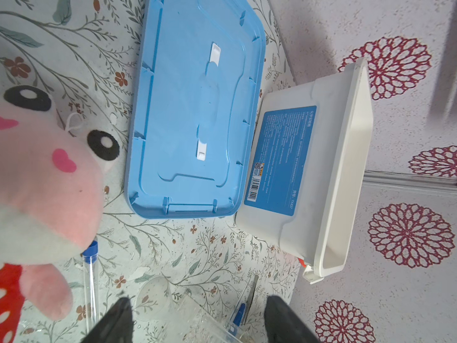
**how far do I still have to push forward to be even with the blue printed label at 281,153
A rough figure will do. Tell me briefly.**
31 cm forward.

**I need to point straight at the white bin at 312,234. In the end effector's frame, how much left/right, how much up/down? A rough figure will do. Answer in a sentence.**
It's 17 cm right and 11 cm down.

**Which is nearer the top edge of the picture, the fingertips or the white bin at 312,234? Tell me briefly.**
The white bin at 312,234 is nearer the top of the picture than the fingertips.

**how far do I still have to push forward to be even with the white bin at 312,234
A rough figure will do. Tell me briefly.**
19 cm forward.

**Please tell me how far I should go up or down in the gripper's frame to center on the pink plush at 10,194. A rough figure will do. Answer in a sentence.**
Move the gripper 3 cm up.

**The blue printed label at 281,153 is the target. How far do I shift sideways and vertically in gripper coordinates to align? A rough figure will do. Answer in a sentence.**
Move 15 cm right and 3 cm down.

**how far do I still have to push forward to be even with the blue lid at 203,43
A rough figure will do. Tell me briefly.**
30 cm forward.

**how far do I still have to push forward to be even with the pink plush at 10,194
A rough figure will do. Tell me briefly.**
5 cm forward.

